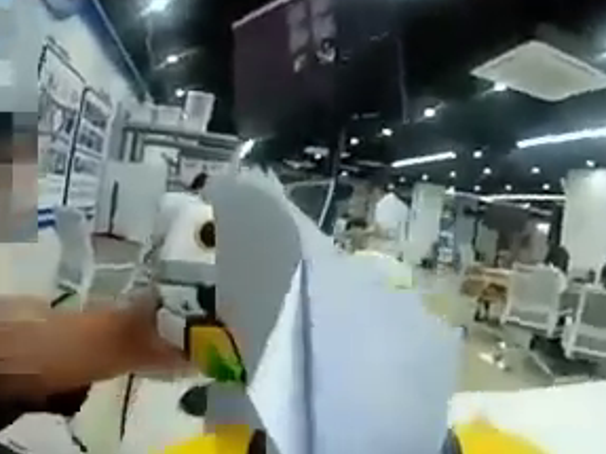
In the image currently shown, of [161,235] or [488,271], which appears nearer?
[161,235]

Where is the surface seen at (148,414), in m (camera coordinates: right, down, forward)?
(-0.229, 0.269, 0.577)

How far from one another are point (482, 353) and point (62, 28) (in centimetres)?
434.6

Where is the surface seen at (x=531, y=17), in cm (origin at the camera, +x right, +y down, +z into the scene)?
(162.6, -155.4, 268.2)

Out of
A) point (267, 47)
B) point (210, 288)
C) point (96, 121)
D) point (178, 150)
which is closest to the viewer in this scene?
point (210, 288)

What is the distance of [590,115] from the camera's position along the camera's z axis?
151.94 inches

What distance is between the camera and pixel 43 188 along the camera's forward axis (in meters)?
2.812

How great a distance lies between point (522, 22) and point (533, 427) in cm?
299.7

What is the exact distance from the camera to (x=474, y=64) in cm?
329.6

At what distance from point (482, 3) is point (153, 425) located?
3.211 m

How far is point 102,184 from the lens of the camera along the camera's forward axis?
4220 millimetres

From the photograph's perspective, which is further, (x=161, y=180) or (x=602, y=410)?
(x=161, y=180)

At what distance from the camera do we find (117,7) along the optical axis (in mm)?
3345

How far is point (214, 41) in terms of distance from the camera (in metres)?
4.120

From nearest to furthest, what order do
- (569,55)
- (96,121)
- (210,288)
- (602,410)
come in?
(210,288)
(602,410)
(569,55)
(96,121)

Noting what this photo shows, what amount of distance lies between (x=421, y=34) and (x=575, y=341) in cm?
267.9

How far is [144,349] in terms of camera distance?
350 mm

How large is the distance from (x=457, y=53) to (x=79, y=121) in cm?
325.9

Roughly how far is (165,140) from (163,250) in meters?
4.948

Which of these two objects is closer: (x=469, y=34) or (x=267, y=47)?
(x=267, y=47)

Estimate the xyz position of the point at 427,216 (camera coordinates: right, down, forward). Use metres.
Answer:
(1.413, -0.122, 4.923)

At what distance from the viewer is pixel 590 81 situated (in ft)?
9.161

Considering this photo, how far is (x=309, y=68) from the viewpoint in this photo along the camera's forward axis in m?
0.942
